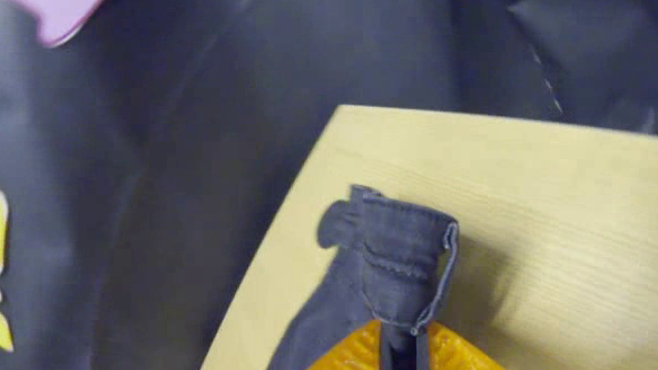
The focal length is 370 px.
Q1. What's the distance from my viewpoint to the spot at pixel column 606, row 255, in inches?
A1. 5.0 inches

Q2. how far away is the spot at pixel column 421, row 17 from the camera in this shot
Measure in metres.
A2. 0.483 metres

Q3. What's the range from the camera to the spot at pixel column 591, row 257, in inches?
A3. 5.2 inches

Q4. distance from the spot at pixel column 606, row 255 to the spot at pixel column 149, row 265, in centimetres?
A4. 49.9 centimetres

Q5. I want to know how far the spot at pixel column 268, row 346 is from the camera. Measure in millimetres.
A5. 336 millimetres

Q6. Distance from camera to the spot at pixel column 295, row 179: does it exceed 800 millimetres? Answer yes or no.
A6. no

